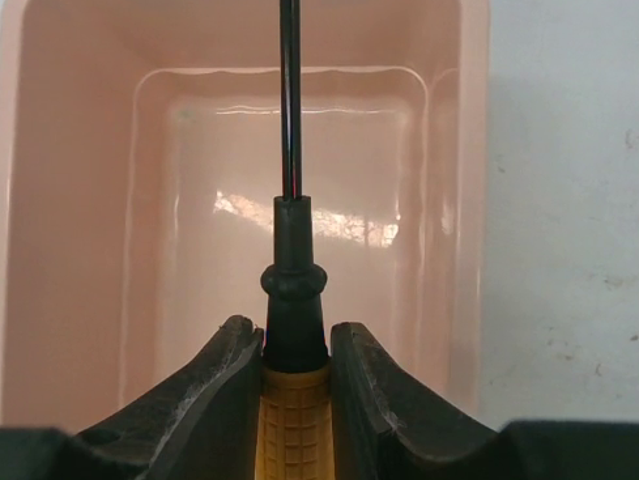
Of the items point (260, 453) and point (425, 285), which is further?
point (425, 285)

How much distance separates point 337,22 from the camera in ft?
0.92

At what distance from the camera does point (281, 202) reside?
0.13 m

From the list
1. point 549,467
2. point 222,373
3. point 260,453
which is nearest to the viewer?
point 549,467

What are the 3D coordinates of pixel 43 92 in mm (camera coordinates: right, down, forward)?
(-131, -70, 268)

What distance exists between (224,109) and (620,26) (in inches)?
10.10

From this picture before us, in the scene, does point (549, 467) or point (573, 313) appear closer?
point (549, 467)

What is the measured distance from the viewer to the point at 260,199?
1.244 ft

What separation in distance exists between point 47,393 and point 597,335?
31.8 cm

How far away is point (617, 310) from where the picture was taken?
351mm

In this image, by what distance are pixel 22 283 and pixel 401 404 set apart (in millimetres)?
230

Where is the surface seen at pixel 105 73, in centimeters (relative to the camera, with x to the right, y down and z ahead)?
(-11.9, -9.2, 31.4)

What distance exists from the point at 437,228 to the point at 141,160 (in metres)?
0.19

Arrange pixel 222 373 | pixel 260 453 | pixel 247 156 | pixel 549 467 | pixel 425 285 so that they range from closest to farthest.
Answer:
pixel 549 467 < pixel 222 373 < pixel 260 453 < pixel 425 285 < pixel 247 156

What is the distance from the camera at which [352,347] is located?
4.47 inches

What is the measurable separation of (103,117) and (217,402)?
0.900 ft

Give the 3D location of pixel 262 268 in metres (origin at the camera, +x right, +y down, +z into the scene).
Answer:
(-0.038, 0.019, 0.378)

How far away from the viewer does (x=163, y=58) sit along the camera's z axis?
0.33 m

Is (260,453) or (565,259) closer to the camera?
(260,453)

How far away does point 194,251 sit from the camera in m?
0.38

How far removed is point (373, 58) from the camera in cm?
32.1

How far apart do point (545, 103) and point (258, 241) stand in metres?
0.20

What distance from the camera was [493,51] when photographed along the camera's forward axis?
36.8 cm
